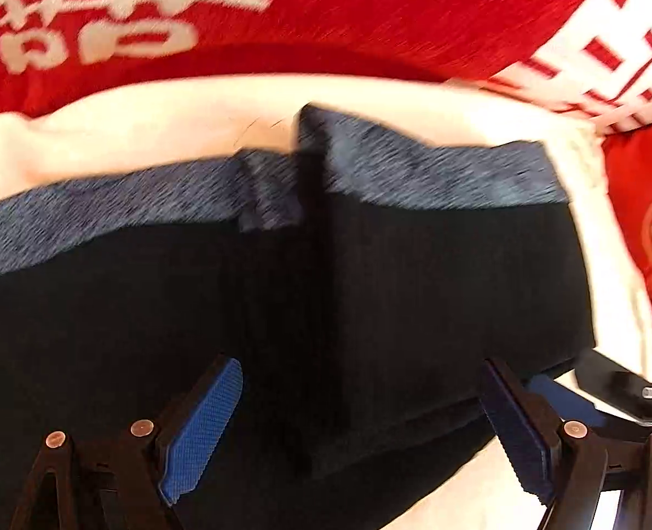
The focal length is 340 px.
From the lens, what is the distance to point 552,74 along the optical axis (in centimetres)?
19.4

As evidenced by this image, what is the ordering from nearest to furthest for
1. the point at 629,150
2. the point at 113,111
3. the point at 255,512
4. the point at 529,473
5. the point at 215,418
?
1. the point at 529,473
2. the point at 215,418
3. the point at 255,512
4. the point at 113,111
5. the point at 629,150

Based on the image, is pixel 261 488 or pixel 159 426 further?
pixel 261 488

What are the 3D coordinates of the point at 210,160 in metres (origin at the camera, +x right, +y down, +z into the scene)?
(-0.058, -0.051, 0.155)

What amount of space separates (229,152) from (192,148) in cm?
2.0

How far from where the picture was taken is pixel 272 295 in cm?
14.4

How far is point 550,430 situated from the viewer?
61 millimetres

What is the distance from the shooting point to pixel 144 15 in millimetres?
110

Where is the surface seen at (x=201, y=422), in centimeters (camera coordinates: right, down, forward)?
(-3.5, 4.3, 8.0)

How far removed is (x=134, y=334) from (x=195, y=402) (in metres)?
0.06

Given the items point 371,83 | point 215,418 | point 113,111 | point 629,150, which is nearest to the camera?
point 215,418

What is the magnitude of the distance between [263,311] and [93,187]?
0.348 feet

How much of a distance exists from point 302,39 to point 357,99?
56mm

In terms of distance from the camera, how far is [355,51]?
0.16m

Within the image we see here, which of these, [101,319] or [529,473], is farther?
[101,319]

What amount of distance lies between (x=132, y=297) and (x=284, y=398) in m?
0.08

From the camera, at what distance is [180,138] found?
16.0 cm

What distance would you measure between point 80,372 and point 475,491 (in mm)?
217

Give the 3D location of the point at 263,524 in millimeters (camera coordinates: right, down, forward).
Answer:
(-30, 111, 112)

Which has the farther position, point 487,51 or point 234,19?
point 487,51

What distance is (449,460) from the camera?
0.14 m

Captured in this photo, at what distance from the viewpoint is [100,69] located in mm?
130

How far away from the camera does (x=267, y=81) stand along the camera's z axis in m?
0.17
